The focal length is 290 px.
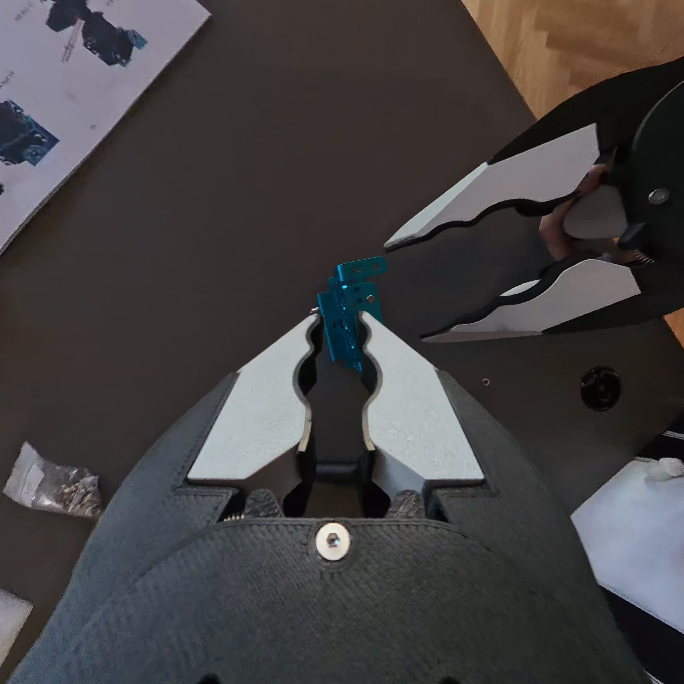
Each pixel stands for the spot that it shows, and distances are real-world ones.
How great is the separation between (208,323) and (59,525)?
0.16 metres

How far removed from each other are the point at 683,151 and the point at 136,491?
20.9cm

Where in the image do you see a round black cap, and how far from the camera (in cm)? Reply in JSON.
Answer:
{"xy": [599, 387], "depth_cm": 22.4}

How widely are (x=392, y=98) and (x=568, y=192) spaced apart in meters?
0.14

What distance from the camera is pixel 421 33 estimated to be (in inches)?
7.82

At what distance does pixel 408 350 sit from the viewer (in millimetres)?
105

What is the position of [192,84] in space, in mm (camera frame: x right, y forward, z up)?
(-95, 184, 165)

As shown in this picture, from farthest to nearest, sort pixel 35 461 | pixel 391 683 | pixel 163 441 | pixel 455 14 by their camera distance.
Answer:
1. pixel 455 14
2. pixel 35 461
3. pixel 163 441
4. pixel 391 683

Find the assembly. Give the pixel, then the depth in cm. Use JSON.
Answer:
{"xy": [342, 329], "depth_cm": 15.0}

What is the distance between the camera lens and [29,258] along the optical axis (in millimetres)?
177

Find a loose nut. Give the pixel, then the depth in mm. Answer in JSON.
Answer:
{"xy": [486, 381], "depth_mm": 214}

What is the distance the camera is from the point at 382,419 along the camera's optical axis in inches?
3.07

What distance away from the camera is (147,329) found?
18.6 centimetres

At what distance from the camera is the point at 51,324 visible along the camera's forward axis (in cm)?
17.9

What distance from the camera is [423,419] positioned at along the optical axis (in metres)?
0.08

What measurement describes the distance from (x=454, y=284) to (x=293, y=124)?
15.5 cm

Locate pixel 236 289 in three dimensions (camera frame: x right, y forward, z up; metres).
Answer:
(-0.070, 0.191, 0.035)

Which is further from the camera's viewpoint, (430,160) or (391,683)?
(430,160)

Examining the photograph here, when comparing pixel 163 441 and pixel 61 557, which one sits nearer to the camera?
pixel 163 441

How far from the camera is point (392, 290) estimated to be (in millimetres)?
204
